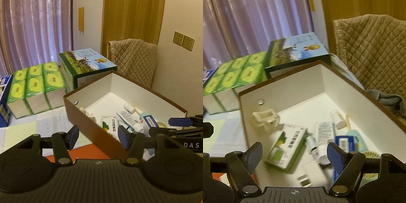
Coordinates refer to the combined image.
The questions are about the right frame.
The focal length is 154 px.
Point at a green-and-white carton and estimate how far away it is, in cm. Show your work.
Location: (288, 148)
Edge pixels: (276, 140), (299, 153)
Size in pixels = √((299 − 276)² + (153 − 140)²) = 26 px
Actual size ≈ 6.0 cm
Depth = focal length × actual size / size in pixels = 154 × 6.0 / 26 = 35.5 cm
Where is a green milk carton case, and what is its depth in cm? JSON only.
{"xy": [297, 51], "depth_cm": 46.6}
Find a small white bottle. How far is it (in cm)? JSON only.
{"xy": [337, 118], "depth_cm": 36.2}
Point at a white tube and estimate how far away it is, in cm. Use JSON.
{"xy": [323, 131], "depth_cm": 35.7}
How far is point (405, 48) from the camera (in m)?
0.503
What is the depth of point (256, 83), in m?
0.453
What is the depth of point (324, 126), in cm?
37.2
